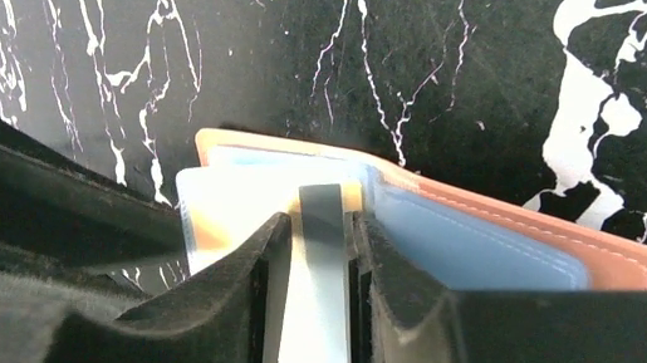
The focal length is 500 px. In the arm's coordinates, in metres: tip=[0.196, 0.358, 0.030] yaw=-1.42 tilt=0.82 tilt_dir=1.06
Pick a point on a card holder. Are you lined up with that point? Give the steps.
Card holder: at (617, 263)
Going straight down, the gripper lands at: (317, 219)
Gap right in the image ≈ 0.078 m
Gap up in the image ≈ 0.012 m, after correcting for the viewing angle (in raw pixels, the point is below the landing spot)
Image right, in the arm's axes = (cos(yaw), sin(yaw)) = (cos(-1.42), sin(-1.42)) = (0.150, -0.989)
Image up, in the arm's axes = (-sin(yaw), cos(yaw)) = (0.989, 0.150)
Move = gap right × image right + gap up × image up = 0.078 × (0.150, -0.989) + 0.012 × (0.989, 0.150) = (0.024, -0.075) m
Target = tip + move = (0.196, 0.358) + (0.024, -0.075) = (0.220, 0.283) m
Length of the move = √(0.024² + (-0.075)²) = 0.079 m
Lined up (within 0.02 m)? 0.079 ≥ 0.02, so no
